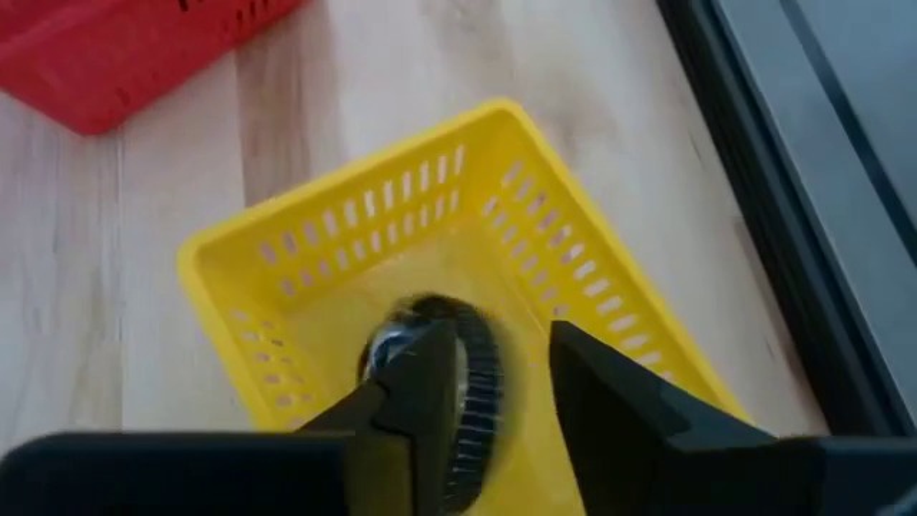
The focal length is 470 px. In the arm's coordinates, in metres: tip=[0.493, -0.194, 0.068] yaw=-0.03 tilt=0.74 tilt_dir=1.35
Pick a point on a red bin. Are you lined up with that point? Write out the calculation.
Red bin: at (96, 55)
Where the gripper would land if it went straight down: (470, 364)
Gap right in the image ≈ -0.130 m
Gap up in the image ≈ 0.099 m
Image right, in the arm's axes = (cos(yaw), sin(yaw)) = (cos(-0.03), sin(-0.03)) = (1.000, -0.030)
Image up, in the arm's axes = (-sin(yaw), cos(yaw)) = (0.030, 1.000)
Move = gap right × image right + gap up × image up = -0.130 × (1.000, -0.030) + 0.099 × (0.030, 1.000) = (-0.127, 0.103) m
Target = tip + move = (0.493, -0.194) + (-0.127, 0.103) = (0.366, -0.091) m
Length of the move = √((-0.127)² + 0.103²) = 0.164 m
Lined up (within 0.02 m)? 0.164 ≥ 0.02, so no
